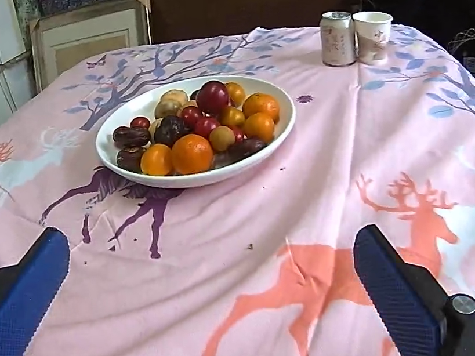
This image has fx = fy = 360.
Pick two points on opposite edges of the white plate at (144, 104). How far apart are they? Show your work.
Actual size ≈ 25.1 cm
Edges: (97, 152), (294, 111)
Size in the image = √((294 - 97)² + (152 - 111)²) = 201 px
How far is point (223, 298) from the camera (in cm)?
25.1
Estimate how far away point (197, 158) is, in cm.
37.7
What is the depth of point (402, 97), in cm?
46.5
